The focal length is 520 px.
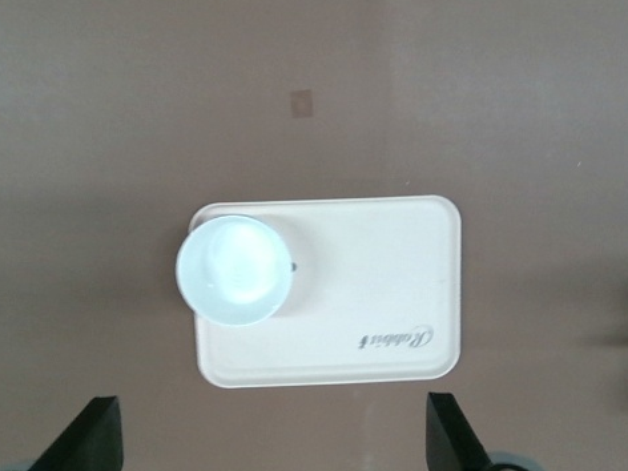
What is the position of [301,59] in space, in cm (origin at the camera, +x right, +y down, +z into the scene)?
(-1.4, -19.3, 55.6)

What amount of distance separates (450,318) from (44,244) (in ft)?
1.57

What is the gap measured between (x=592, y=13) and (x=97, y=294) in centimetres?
64.3

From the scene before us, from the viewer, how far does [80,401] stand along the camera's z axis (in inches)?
24.39

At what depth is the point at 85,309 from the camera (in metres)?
0.60

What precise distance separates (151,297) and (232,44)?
0.987ft

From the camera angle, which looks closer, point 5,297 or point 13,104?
point 13,104

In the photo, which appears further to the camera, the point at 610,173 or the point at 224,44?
the point at 610,173

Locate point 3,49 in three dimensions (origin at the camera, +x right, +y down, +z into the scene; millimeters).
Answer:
(-337, -201, 542)

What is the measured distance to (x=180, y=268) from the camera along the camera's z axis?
0.54m

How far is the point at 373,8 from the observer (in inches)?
21.61

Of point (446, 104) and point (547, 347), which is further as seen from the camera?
point (547, 347)

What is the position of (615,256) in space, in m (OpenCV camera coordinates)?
(0.357, 0.024, 0.612)

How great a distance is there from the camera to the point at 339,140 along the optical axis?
574 millimetres

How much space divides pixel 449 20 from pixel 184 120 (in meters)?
0.31

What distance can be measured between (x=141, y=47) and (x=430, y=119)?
32.8cm

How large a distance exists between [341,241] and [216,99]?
0.697ft

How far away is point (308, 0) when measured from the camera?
1.788 ft

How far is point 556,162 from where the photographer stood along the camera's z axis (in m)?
0.59

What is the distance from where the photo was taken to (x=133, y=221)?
58.2 cm

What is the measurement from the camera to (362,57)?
558mm
